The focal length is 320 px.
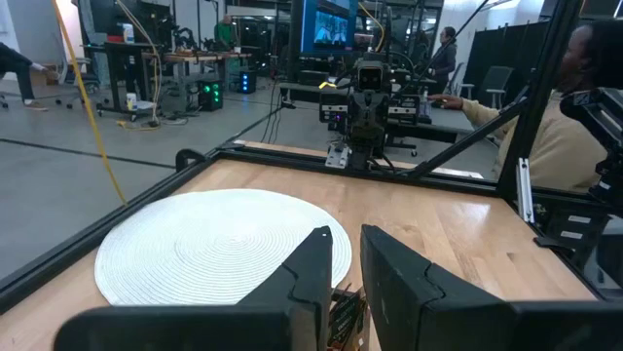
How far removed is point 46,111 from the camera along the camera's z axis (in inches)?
177.80

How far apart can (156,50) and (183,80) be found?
549mm

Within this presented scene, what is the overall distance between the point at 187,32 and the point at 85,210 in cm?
330.6

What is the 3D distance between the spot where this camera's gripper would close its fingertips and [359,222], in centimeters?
49.7

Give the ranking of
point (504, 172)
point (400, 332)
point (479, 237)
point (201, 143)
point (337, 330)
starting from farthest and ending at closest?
point (201, 143)
point (504, 172)
point (479, 237)
point (337, 330)
point (400, 332)

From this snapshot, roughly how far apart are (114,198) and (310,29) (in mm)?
2088

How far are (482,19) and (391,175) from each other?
15.098 feet

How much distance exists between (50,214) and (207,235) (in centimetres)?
233.2

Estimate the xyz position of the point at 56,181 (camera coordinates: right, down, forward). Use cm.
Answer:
(-213.9, 2.2, 259.4)

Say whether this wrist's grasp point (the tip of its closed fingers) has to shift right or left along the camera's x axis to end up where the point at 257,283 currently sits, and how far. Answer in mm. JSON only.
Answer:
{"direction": "left", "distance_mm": 85}

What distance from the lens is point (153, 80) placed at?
461.3 cm

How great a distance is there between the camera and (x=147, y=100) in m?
4.620

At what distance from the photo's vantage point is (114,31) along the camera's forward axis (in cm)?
415.7

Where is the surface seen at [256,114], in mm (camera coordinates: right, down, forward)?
(-927, -1040, 5086)

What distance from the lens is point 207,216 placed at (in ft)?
1.851

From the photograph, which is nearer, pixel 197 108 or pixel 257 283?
pixel 257 283

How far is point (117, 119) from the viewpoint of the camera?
14.646 feet

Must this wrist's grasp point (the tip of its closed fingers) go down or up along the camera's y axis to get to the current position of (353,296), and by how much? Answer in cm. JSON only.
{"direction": "down", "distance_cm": 9.0}

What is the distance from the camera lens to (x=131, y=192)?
254.8 centimetres

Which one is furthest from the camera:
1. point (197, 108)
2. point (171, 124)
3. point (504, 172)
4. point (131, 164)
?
point (197, 108)

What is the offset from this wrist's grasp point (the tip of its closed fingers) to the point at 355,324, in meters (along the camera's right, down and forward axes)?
(0.029, 0.118, 0.187)

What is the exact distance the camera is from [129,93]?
455.2 centimetres

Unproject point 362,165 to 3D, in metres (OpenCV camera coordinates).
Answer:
(0.124, -0.035, 0.809)

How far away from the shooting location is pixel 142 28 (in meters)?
4.024

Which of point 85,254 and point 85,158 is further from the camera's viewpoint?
point 85,158

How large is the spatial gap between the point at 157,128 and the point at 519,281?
4.541 meters

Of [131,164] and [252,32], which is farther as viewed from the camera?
[252,32]
